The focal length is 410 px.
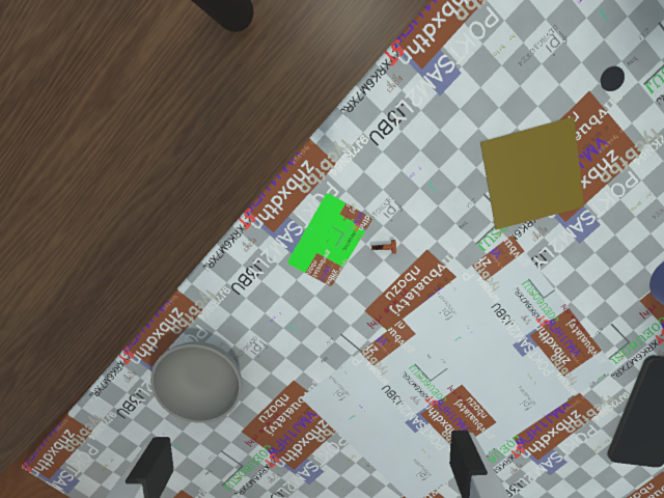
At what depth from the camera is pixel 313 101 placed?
101.0cm

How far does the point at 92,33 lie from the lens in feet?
3.225

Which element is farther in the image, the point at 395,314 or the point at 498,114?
the point at 395,314

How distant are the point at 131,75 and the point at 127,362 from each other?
79.7 cm

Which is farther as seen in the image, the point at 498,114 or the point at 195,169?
the point at 195,169

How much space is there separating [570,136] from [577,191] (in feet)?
0.182

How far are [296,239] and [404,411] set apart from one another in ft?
0.792

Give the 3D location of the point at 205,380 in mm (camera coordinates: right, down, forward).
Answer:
(-142, 148, 474)

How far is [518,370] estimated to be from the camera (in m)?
0.466

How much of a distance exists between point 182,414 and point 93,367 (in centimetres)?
95.0

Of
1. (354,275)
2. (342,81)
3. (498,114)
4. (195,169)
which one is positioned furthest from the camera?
(195,169)

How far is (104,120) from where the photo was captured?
40.82 inches

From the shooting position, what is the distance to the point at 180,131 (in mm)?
1039

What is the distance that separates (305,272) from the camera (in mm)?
438

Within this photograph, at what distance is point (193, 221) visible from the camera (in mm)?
1102

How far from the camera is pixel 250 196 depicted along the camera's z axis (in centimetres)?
108.0

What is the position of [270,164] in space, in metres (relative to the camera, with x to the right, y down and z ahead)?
(-0.155, -0.214, 1.055)
